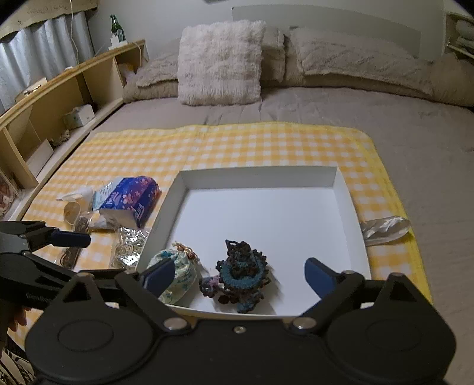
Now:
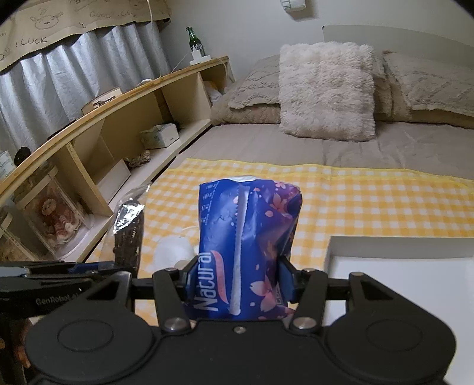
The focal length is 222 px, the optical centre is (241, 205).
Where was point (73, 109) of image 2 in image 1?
[8, 100]
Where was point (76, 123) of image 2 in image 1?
[9, 111]
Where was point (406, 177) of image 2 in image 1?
[275, 127]
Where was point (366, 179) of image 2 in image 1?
[235, 132]
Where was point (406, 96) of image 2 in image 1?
[300, 64]
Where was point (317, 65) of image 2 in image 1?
[209, 42]
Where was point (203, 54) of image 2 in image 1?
[122, 39]
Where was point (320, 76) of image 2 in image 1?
[210, 51]
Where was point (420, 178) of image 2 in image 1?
[290, 128]
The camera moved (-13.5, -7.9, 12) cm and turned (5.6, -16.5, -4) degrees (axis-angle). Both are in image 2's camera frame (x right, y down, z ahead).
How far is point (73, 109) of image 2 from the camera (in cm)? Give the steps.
In image 1: (8, 100)
Lens distortion: too large to triangulate
Depth ~ 64.1 cm
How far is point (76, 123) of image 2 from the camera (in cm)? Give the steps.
In image 1: (9, 111)
Lens distortion: too large to triangulate
Depth ~ 41.8 cm
